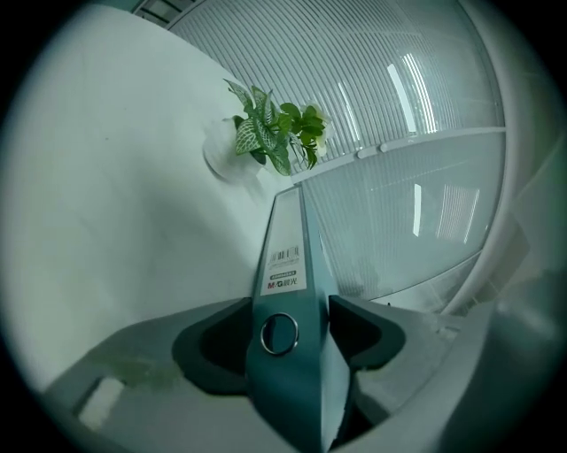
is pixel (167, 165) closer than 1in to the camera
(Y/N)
N.
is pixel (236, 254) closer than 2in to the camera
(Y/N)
N.
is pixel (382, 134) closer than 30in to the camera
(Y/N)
Y.
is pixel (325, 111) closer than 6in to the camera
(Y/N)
N.
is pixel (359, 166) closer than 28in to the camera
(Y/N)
Y.
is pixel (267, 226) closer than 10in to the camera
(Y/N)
Y.
